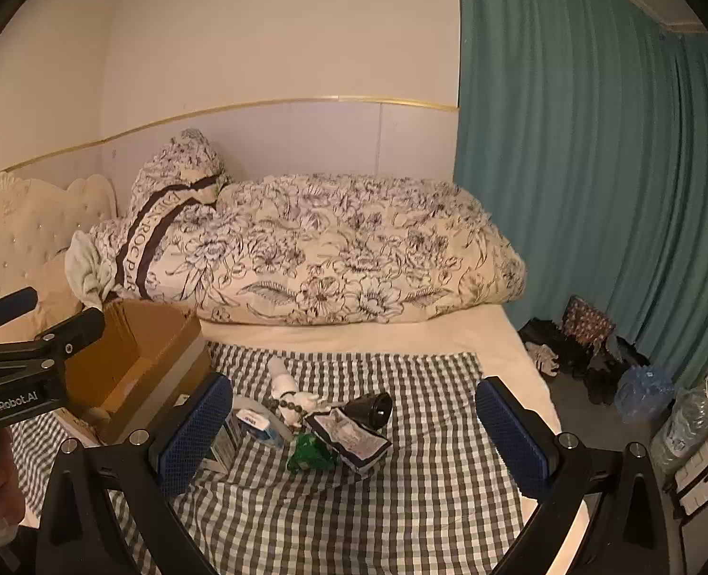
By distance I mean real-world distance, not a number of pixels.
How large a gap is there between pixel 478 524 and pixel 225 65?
5.709 feet

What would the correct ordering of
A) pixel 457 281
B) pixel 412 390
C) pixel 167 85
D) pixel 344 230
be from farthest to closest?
pixel 167 85 > pixel 344 230 > pixel 457 281 > pixel 412 390

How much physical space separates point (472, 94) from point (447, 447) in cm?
130.5

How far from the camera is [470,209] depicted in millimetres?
844

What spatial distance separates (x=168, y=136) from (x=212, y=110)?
31.2 centimetres

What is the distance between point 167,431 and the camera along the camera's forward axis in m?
0.065

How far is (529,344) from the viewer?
1462mm

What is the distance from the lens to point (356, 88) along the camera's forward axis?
103.7cm

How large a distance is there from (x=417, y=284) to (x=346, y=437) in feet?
1.265

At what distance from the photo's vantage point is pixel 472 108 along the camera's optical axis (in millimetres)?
1038

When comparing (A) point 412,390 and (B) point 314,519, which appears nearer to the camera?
(B) point 314,519

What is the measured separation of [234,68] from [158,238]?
994 mm

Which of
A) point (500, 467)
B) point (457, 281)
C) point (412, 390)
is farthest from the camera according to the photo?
point (457, 281)

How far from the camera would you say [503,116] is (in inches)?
40.55

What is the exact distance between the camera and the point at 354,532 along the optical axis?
0.880 feet

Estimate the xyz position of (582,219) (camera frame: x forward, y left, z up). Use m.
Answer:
(1.187, -1.224, 0.371)

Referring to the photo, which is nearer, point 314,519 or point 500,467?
point 314,519

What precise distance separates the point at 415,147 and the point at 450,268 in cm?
71.2

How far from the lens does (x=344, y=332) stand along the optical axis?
64.4cm

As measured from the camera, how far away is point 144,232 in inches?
23.75

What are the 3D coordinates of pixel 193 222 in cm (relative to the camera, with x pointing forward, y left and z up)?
(66.5, 41.4, 16.8)

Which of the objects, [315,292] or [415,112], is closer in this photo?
[315,292]

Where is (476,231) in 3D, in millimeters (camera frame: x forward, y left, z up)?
(741, -332, 152)
